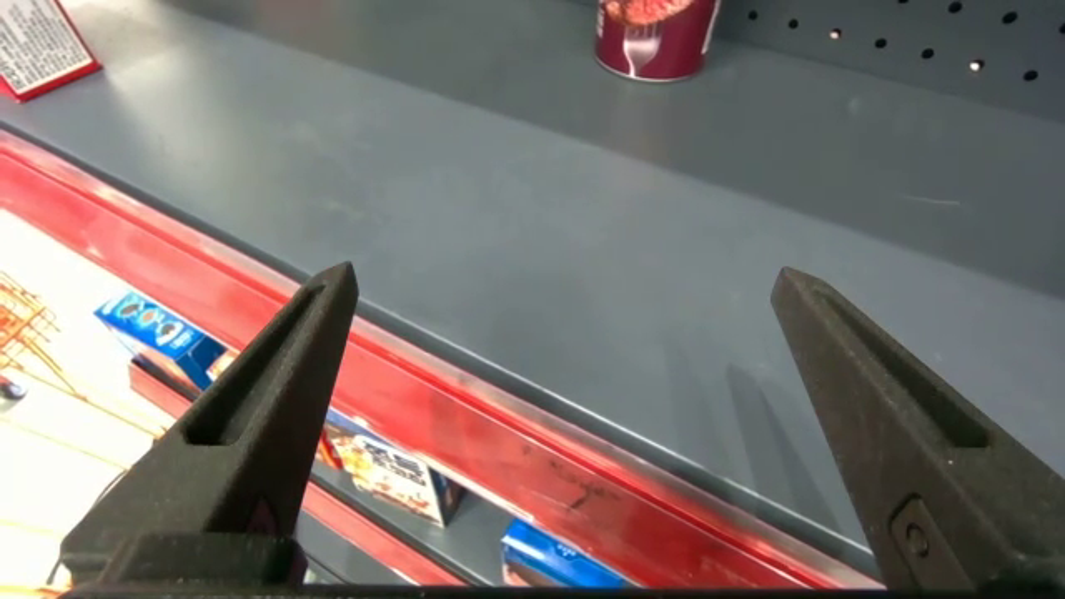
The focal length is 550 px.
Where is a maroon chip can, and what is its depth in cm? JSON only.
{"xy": [653, 32], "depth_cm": 33.4}
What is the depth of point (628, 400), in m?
0.194
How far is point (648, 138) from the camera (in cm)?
30.6
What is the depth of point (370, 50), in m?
0.370
